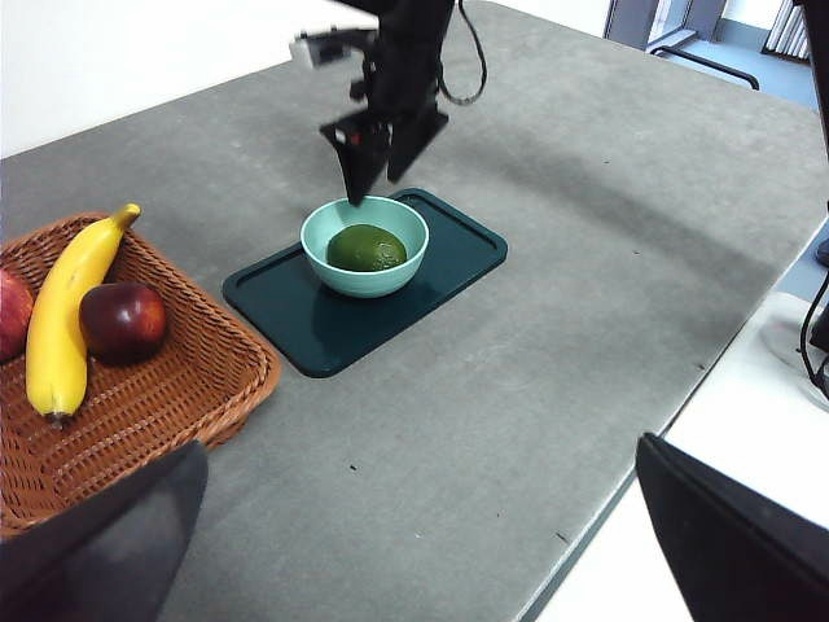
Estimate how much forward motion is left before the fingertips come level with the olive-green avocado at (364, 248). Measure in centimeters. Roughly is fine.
44 cm or so.
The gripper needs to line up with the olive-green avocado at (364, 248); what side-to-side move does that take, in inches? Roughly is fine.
I'd say 2 in left.
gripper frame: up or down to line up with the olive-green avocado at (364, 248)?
You'd move down.
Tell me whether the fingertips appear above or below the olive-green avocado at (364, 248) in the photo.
The fingertips appear below the olive-green avocado at (364, 248) in the photo.
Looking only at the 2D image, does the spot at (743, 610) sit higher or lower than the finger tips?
The spot at (743, 610) is lower in the 2D image.
